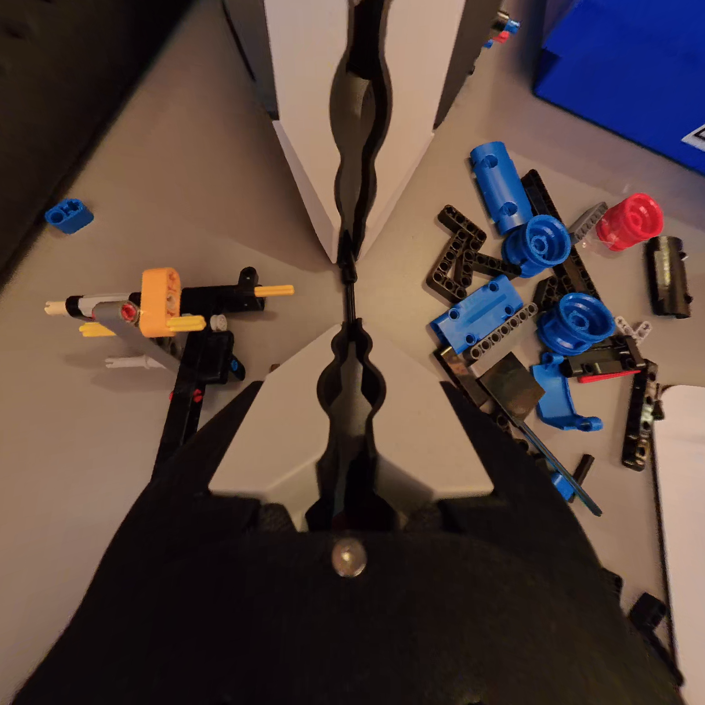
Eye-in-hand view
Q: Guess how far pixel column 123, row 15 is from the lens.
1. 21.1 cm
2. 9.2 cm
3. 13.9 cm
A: 3. 13.9 cm
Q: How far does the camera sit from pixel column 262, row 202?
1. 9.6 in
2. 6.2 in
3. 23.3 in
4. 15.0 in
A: 2. 6.2 in
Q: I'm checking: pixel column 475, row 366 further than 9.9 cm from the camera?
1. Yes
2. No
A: 1. Yes
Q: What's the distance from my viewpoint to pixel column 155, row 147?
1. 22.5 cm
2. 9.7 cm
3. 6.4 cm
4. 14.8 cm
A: 4. 14.8 cm
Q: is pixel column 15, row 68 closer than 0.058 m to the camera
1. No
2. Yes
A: 1. No
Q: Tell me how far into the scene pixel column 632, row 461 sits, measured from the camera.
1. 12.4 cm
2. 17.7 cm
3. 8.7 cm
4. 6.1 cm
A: 2. 17.7 cm
